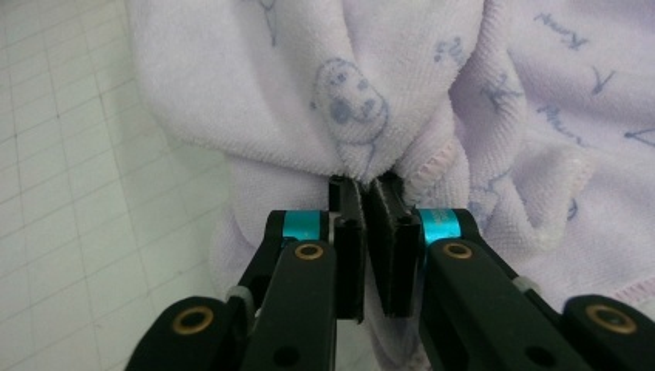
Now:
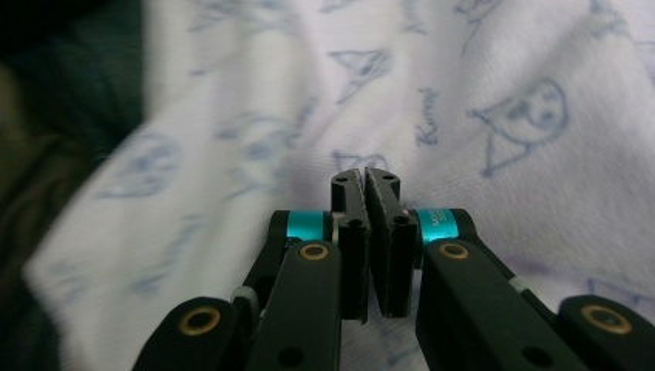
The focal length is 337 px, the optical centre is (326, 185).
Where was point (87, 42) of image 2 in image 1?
out of view
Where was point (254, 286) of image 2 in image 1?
on the gripper
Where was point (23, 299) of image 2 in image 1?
out of view
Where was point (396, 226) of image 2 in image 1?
on the gripper
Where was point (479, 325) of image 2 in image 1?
on the gripper
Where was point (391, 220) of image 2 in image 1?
on the gripper
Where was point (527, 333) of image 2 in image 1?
on the gripper
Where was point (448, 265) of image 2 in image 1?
on the gripper
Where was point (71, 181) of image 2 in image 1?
out of view
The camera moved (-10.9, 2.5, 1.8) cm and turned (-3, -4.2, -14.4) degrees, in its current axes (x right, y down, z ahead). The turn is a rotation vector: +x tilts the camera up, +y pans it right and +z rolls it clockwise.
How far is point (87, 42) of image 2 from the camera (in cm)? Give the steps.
Match in image 1: out of view, so can't triangulate
Estimated depth ≈ 28.3 cm
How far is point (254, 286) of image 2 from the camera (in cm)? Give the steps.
Match in image 1: it moves with the camera, so can't triangulate
Estimated depth ≈ 6.9 cm
